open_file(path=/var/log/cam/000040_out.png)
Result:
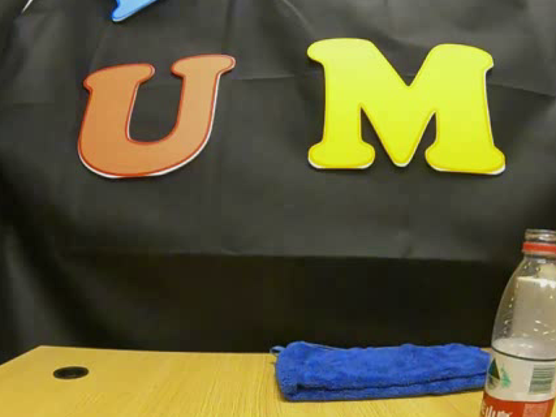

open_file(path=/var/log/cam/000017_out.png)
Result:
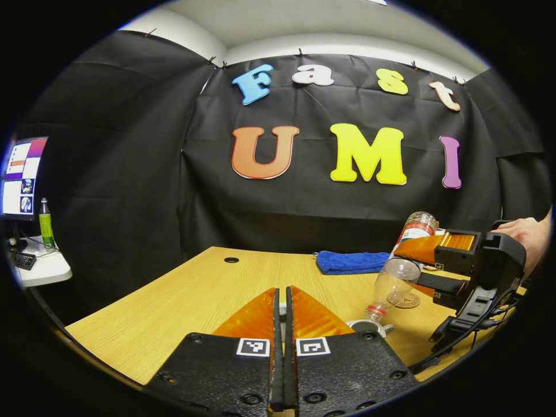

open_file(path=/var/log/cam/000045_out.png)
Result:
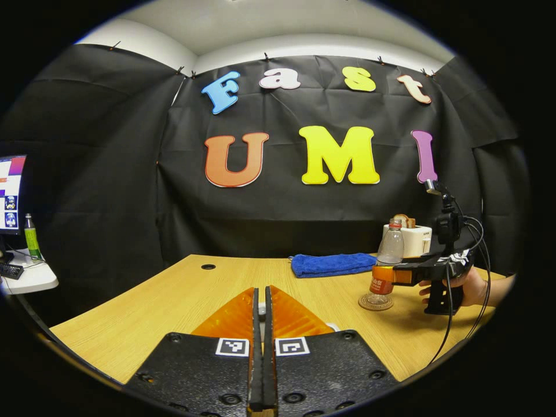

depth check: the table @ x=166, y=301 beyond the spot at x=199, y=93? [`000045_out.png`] no
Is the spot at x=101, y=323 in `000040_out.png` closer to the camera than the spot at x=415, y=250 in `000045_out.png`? no
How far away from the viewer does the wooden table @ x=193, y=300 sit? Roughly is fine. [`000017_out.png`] ~30 centimetres
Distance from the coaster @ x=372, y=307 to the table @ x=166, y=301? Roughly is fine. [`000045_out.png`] ~46 centimetres
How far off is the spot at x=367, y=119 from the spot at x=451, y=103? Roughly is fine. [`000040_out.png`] ~16 centimetres
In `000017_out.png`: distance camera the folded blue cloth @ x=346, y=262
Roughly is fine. ~56 centimetres
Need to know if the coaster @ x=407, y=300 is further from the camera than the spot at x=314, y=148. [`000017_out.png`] no
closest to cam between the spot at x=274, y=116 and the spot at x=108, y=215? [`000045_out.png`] the spot at x=108, y=215
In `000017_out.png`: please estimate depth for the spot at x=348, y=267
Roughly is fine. ~52 centimetres
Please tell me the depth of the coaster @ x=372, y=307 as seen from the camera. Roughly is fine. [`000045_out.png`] ~31 centimetres
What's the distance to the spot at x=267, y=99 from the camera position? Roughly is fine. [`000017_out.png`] ~81 centimetres
